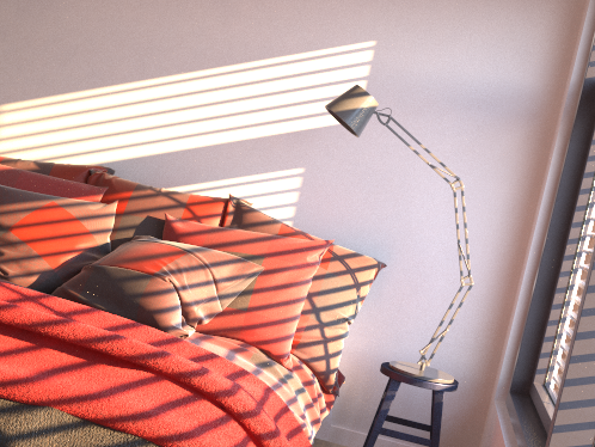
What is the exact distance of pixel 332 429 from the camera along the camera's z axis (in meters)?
4.96

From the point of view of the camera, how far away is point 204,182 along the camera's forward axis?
5.03 m

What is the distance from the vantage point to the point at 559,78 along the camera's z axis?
480cm

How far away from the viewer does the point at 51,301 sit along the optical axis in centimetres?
343

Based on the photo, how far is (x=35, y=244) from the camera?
425 cm

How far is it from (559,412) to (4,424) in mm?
1590

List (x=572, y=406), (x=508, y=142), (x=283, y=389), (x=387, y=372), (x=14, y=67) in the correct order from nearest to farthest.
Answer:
1. (x=572, y=406)
2. (x=283, y=389)
3. (x=387, y=372)
4. (x=508, y=142)
5. (x=14, y=67)

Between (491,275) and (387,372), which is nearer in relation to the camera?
(387,372)

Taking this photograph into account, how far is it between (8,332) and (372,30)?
2.46 m

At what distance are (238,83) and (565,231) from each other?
1.64m

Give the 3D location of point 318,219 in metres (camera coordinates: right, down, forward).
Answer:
(0.10, -0.02, 4.96)

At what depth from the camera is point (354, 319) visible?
15.3 ft

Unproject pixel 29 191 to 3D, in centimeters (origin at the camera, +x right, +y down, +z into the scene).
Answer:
(-114, -13, 447)

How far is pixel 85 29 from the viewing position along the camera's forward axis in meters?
5.09

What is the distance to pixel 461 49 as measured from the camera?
485 centimetres

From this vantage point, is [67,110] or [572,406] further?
[67,110]

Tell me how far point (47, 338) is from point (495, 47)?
8.57 ft

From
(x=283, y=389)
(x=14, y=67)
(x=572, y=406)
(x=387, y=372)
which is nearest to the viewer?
(x=572, y=406)

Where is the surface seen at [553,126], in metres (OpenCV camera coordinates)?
(1.15, -0.44, 4.81)

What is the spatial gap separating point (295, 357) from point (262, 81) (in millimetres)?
1365

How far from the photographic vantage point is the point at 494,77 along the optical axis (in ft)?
15.9

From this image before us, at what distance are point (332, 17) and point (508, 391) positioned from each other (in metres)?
1.87

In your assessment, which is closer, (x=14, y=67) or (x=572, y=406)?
(x=572, y=406)
